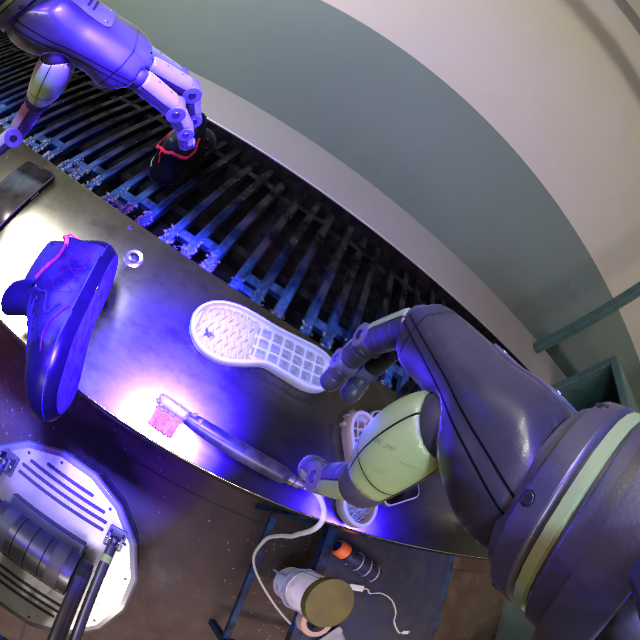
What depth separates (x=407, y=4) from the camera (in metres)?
0.541

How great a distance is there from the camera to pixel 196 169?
2.005 feet

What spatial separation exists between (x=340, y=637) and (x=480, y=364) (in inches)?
29.27

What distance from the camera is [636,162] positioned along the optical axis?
1.875ft

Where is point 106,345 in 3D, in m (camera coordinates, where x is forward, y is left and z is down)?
(0.295, 0.236, 0.028)

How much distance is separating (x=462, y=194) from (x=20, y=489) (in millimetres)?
1535

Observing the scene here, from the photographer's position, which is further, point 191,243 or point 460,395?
point 191,243

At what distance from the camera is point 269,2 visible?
613 mm

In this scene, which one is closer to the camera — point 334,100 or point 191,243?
point 191,243

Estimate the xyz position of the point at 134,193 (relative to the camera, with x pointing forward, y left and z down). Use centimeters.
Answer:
(46.9, 33.2, -22.6)

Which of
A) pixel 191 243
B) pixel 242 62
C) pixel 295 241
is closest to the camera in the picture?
pixel 191 243

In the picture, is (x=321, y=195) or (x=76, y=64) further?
(x=321, y=195)

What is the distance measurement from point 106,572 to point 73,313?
2.082ft

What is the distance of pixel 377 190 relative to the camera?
80.0 centimetres

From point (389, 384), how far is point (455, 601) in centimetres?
161.1

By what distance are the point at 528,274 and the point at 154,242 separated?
1.243 meters

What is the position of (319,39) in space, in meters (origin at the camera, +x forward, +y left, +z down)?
(0.689, 0.002, -0.841)

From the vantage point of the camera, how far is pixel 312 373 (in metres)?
0.408

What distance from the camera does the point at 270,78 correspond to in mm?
819

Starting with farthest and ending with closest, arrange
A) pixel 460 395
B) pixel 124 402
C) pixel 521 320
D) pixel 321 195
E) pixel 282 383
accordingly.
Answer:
pixel 521 320, pixel 321 195, pixel 282 383, pixel 124 402, pixel 460 395

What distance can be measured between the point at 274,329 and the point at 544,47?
3.414ft

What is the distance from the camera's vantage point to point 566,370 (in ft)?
4.346

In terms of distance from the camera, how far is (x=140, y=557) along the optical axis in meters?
0.675
